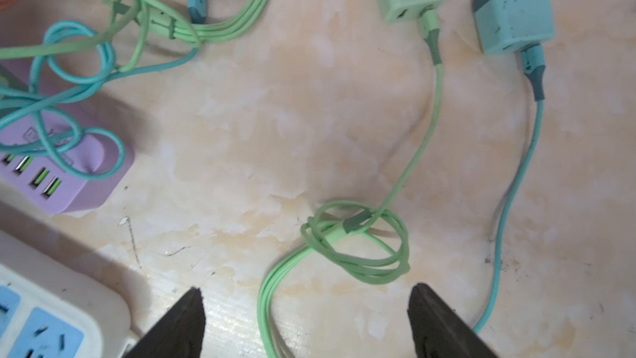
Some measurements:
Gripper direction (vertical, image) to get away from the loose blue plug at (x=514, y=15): down.
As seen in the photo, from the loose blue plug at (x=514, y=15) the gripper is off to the left.
